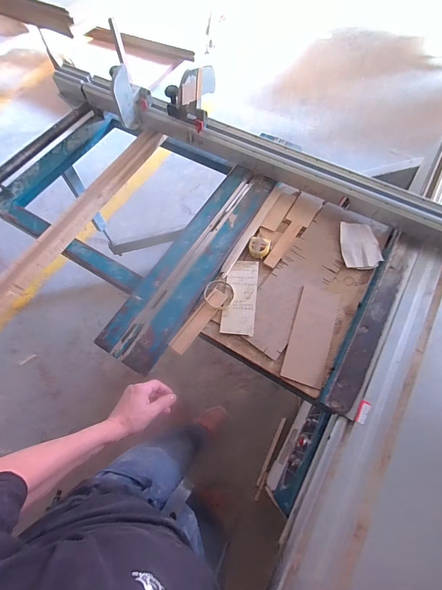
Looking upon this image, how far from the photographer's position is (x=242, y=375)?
1.360 metres

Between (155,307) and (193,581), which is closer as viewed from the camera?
(193,581)

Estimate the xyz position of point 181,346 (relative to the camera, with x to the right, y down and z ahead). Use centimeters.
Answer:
(-9.4, 12.2, 67.9)

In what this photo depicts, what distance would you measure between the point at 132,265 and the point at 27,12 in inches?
58.19

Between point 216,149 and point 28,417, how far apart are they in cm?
140.2

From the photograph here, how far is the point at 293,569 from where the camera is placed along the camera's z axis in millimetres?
501

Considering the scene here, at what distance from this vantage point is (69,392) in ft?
4.512

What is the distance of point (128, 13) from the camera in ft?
6.727

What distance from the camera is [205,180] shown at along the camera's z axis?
195.9 cm

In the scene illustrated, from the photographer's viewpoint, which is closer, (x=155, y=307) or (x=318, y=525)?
(x=318, y=525)

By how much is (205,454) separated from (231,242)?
3.090ft

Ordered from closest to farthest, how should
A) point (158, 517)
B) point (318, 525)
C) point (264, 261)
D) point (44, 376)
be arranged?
point (158, 517) < point (318, 525) < point (264, 261) < point (44, 376)

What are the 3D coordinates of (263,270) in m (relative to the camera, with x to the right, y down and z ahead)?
(0.112, -0.064, 0.758)

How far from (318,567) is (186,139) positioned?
109.0 centimetres

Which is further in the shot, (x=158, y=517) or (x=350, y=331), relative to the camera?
(x=350, y=331)

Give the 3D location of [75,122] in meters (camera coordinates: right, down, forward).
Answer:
(-0.520, -0.617, 1.023)

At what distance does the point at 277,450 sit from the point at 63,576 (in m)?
1.227

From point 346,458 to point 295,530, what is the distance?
0.531ft

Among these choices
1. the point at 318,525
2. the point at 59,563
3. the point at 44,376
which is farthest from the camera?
the point at 44,376

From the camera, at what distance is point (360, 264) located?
744 millimetres

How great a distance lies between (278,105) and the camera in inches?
85.02

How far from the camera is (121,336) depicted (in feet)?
2.211

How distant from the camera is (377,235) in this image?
783 mm
